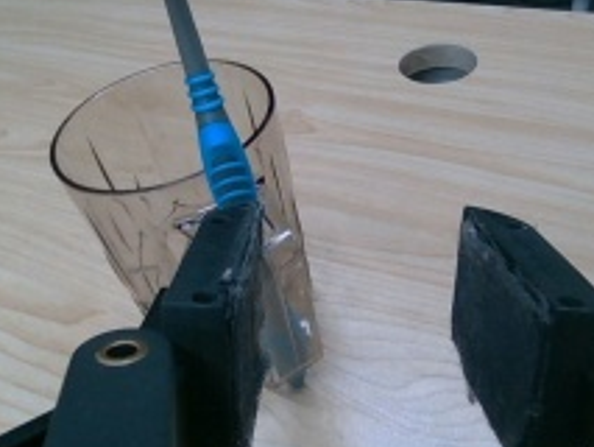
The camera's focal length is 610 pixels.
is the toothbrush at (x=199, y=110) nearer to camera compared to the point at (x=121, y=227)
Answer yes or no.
Yes.
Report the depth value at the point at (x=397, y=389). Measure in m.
Roughly 0.228 metres.
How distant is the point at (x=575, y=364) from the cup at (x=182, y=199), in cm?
Roughly 13.5 centimetres.
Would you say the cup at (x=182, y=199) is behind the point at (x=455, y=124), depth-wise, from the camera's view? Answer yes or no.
No.
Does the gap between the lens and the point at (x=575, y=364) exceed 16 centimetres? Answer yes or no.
No.
